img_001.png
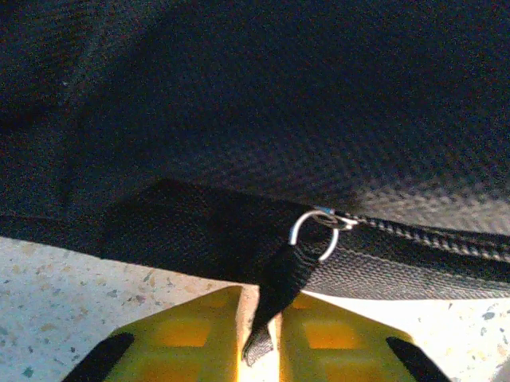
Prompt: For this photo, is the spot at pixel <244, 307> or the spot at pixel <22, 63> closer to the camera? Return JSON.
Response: {"answer": "spot at pixel <22, 63>"}

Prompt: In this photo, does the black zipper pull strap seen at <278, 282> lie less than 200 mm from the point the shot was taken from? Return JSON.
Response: {"answer": true}

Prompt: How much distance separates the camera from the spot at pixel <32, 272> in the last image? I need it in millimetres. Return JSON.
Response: {"answer_mm": 92}

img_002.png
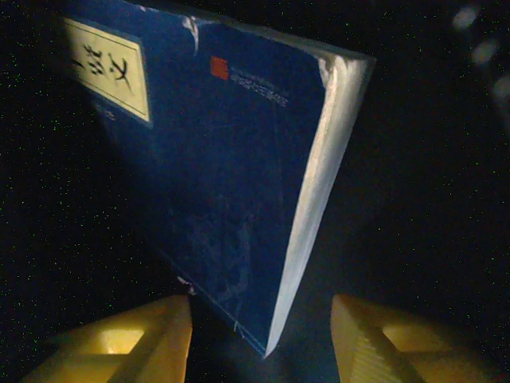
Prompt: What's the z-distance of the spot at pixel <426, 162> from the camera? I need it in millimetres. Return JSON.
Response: {"answer_mm": 92}

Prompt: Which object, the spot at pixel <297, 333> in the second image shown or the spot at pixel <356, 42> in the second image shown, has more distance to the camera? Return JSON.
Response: {"answer": "spot at pixel <297, 333> in the second image shown"}

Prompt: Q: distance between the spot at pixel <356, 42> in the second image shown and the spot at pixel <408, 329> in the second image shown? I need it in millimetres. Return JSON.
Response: {"answer_mm": 81}

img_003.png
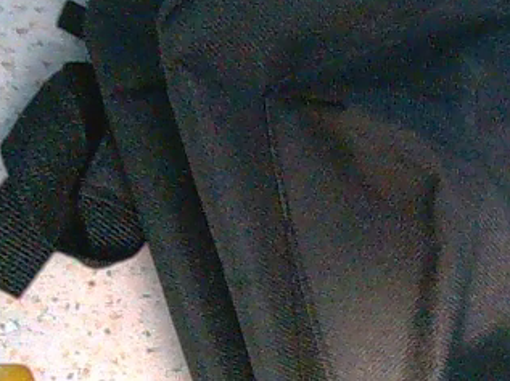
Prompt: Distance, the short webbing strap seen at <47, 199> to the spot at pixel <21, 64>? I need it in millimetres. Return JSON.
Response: {"answer_mm": 47}

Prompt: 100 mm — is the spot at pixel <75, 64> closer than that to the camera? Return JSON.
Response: {"answer": false}

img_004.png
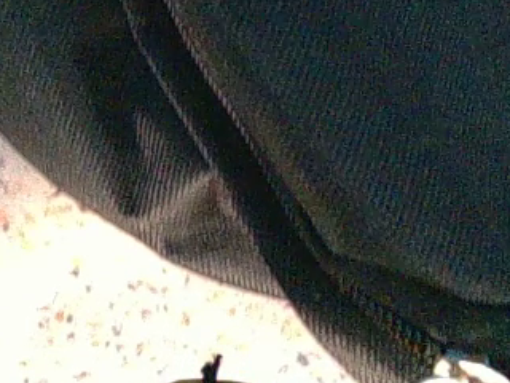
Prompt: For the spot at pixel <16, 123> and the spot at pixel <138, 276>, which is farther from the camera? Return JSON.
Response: {"answer": "spot at pixel <138, 276>"}

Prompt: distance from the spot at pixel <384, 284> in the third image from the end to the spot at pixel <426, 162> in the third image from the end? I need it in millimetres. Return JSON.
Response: {"answer_mm": 49}

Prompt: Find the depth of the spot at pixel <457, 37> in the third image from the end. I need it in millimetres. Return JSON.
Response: {"answer_mm": 78}

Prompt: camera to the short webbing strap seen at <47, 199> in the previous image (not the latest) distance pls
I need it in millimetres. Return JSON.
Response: {"answer_mm": 199}

